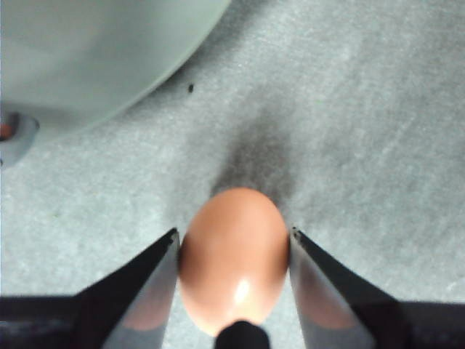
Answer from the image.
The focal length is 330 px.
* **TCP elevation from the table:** 2 cm
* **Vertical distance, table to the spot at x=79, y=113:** 3 cm
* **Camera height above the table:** 15 cm
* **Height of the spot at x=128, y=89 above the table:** 3 cm
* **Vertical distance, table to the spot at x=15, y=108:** 2 cm
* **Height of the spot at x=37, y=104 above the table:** 2 cm
